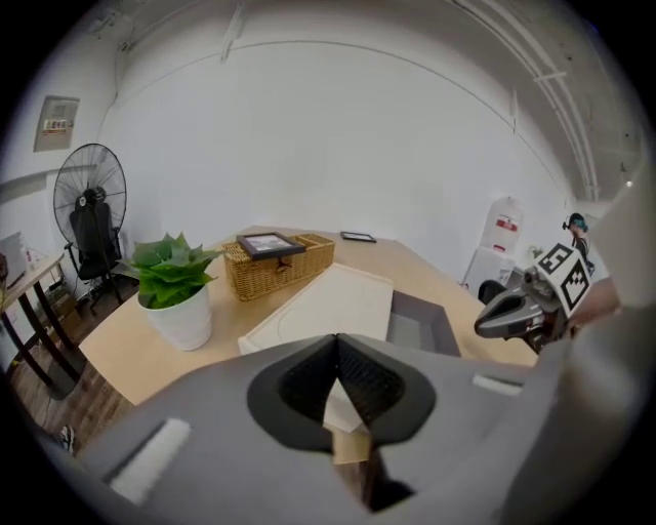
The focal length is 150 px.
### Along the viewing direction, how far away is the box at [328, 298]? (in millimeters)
237 mm.

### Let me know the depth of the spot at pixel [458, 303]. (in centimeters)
38.1 cm.

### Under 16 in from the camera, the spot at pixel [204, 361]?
Yes.

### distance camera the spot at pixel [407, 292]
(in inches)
16.4 in.

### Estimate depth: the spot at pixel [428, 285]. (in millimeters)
470 mm.

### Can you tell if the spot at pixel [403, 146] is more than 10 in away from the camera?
Yes.

